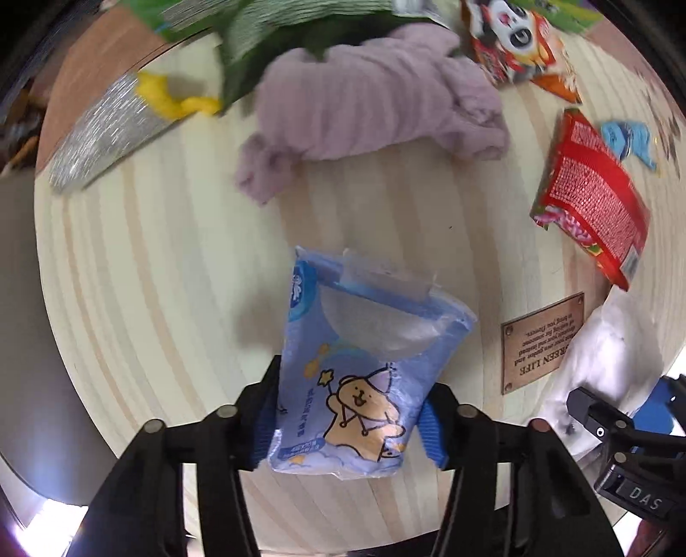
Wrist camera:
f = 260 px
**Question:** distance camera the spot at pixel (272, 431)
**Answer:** It's 8.4 centimetres away.

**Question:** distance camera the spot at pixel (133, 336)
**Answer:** It's 10.9 centimetres away.

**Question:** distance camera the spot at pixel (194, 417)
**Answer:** It's 12.1 centimetres away.

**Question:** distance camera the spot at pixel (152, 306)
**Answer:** It's 10.6 centimetres away.

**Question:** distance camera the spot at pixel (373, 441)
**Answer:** It's 9.0 centimetres away.

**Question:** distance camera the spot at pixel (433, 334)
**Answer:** It's 8.7 centimetres away.

